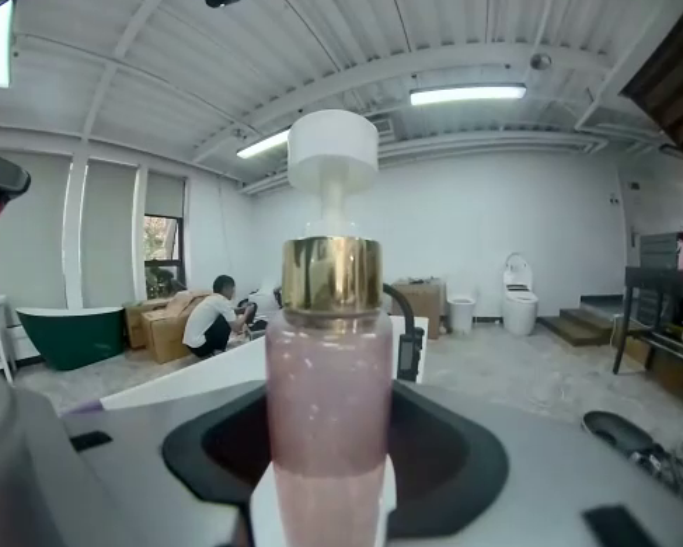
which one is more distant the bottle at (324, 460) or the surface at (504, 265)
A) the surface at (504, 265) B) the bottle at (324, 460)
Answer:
A) the surface at (504, 265)
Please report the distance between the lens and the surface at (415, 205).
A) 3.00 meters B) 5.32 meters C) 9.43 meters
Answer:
A) 3.00 meters
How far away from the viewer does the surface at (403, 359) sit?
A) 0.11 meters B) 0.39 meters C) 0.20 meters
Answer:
B) 0.39 meters
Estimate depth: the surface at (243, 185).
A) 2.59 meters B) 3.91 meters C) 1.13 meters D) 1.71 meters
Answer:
B) 3.91 meters
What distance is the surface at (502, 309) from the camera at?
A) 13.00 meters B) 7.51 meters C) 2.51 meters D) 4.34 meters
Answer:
C) 2.51 meters
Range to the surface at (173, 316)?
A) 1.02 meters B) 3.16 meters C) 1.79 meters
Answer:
C) 1.79 meters
